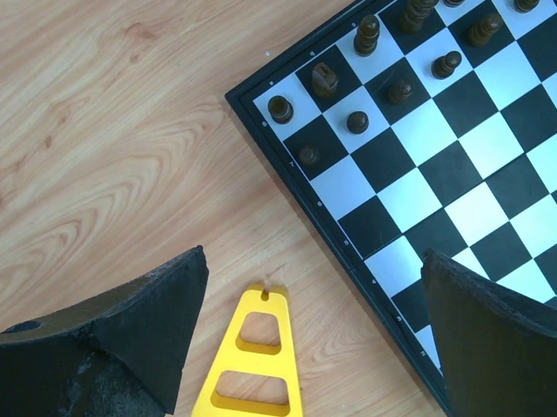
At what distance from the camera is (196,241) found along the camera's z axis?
1.025ft

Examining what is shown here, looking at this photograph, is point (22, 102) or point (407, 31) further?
point (22, 102)

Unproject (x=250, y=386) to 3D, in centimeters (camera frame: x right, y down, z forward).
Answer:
(-2.3, 15.1, 32.1)

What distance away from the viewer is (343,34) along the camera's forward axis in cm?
26.2

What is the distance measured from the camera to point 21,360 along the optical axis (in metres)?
0.059

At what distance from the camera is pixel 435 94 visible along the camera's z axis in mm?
259

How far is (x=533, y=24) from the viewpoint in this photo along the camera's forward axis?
0.246 m

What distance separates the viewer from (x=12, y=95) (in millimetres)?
315

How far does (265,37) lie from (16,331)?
265 mm

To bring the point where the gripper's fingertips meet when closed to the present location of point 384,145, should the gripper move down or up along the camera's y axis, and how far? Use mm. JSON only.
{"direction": "up", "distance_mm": 65}

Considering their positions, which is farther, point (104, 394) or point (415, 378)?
point (415, 378)

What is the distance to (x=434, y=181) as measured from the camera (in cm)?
26.6

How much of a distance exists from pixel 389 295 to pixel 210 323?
149 millimetres

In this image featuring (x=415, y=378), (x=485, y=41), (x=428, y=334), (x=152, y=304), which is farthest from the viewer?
(x=415, y=378)

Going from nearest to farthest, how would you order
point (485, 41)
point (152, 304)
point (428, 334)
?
1. point (152, 304)
2. point (485, 41)
3. point (428, 334)

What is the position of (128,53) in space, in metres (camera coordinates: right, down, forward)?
(-0.114, -0.119, 0.301)

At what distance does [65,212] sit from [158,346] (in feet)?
0.844

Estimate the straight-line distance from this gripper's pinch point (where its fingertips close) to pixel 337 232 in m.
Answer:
0.133

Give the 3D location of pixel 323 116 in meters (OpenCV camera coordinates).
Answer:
(0.033, -0.066, 0.270)

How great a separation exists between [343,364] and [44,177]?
28.7cm

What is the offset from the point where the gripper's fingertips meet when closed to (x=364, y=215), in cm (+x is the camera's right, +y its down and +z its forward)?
(5.0, -1.3, 12.6)

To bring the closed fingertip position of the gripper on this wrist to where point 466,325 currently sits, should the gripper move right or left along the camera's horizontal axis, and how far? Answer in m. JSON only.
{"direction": "right", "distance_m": 0.039}

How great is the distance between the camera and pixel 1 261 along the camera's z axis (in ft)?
1.089

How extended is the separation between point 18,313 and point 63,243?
74 mm

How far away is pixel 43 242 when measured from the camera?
1.071ft

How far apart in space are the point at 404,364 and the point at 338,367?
0.183 ft
